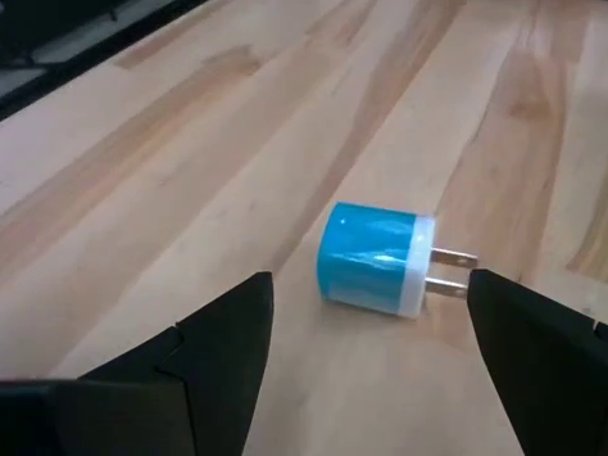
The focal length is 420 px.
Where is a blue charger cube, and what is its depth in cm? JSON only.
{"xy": [375, 274], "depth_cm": 12.9}
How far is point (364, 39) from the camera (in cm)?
28.4
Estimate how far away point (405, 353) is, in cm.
13.6
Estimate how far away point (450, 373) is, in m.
0.132
